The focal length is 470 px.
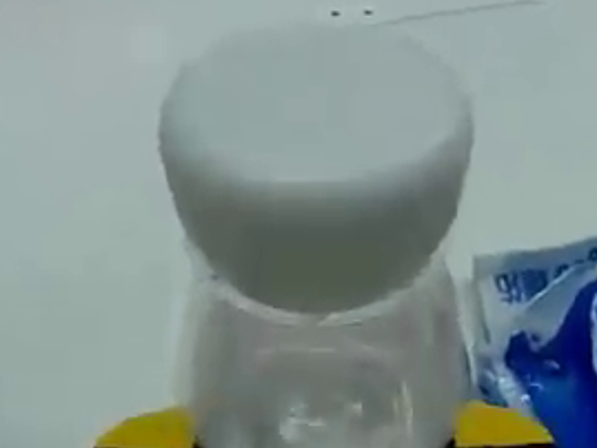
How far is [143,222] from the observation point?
270mm

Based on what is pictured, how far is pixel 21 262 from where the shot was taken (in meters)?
0.255

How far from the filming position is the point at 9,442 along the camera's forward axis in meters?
0.184

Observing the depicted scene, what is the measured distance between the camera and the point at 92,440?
187 millimetres

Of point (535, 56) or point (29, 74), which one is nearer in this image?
point (535, 56)

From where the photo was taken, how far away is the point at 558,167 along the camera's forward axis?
281 millimetres

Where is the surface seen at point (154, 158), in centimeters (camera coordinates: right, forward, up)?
(-9.8, 30.7, 4.4)

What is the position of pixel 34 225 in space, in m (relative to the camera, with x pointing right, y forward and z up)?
(-0.174, 0.274, -0.003)

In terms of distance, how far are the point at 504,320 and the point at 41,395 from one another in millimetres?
229

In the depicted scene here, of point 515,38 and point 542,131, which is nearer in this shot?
point 542,131

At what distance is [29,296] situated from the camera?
23.9cm

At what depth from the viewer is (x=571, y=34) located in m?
0.407

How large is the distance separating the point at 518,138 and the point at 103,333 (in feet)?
0.955

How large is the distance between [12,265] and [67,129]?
13.0 centimetres

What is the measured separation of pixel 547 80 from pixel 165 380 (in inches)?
14.35

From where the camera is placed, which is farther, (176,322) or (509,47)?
(509,47)

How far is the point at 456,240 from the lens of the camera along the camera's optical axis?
0.819 feet

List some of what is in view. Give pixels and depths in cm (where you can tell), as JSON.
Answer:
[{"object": "clear plastic bottle", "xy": [318, 360]}, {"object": "blue plastic packet", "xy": [591, 378], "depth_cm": 15.7}]
